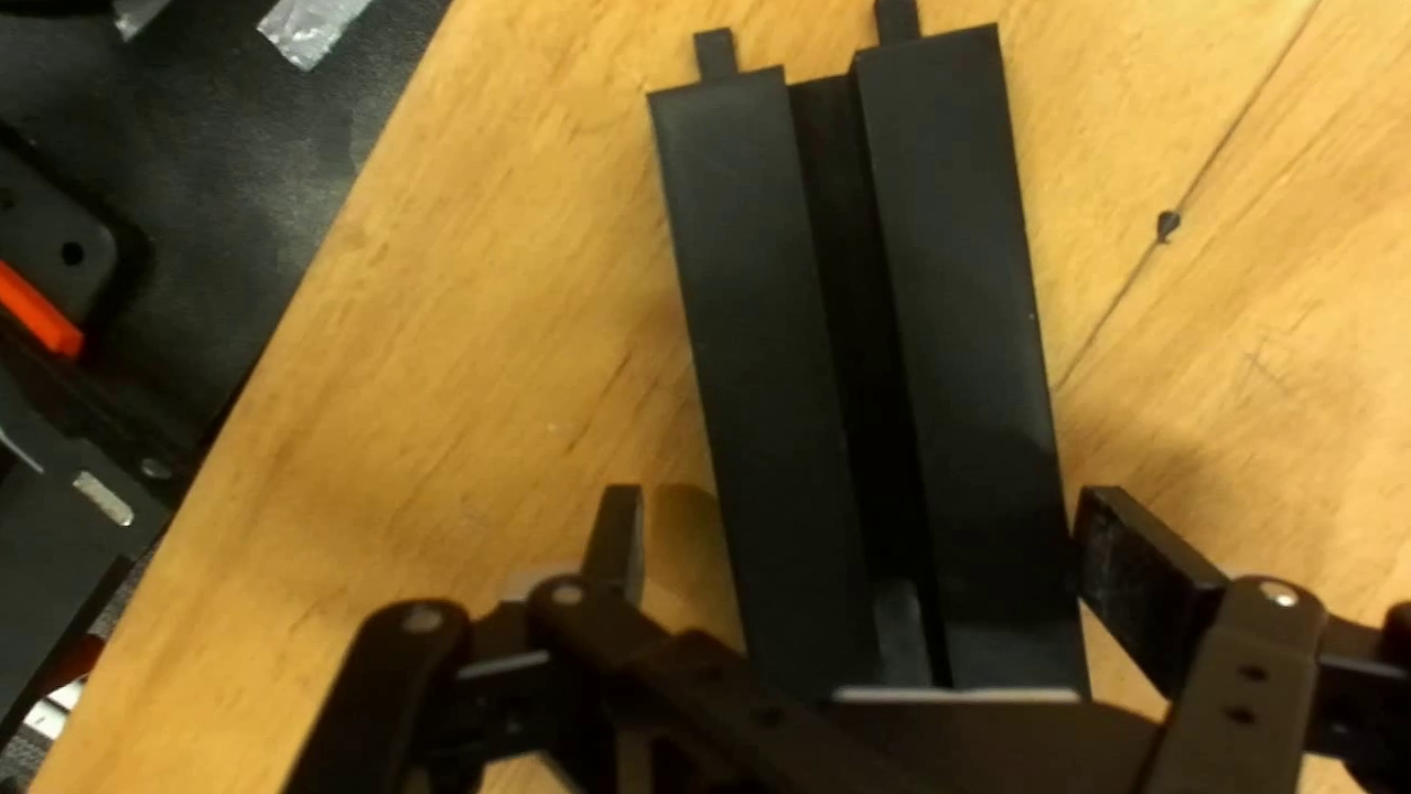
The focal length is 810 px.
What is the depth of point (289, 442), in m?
0.171
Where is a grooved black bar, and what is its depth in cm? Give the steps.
Pixel: (742, 235)
Endpoints: (701, 398), (834, 375)
Size in pixels = sqrt((834 - 701)^2 + (398 - 375)^2) = 135 px
Actual size ≈ 2.5 cm
Depth = focal length * actual size / size in pixels = 810 * 2.5 / 135 = 15.0 cm
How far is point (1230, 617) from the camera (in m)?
0.106
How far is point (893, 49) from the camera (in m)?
0.146
